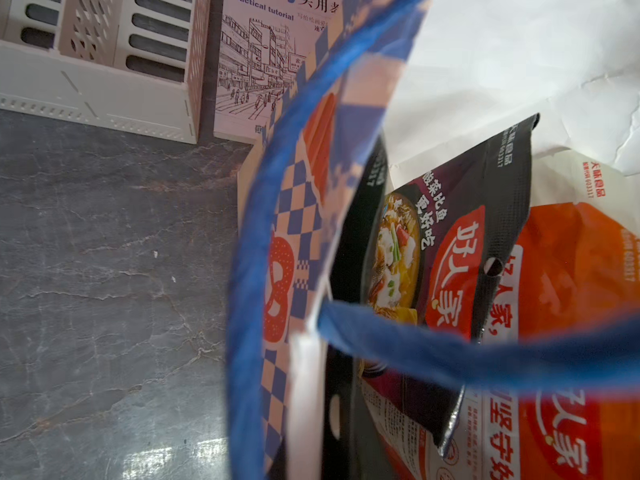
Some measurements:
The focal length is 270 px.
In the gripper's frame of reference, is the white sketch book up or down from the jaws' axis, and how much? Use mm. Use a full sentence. In the gripper frame, the vertical correction needed to align with the white sketch book is 152mm up.
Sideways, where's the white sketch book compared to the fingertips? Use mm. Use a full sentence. The side offset from the fingertips to the white sketch book works out to 74mm left.
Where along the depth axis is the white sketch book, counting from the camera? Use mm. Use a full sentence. The range from the camera to the white sketch book is 335mm.
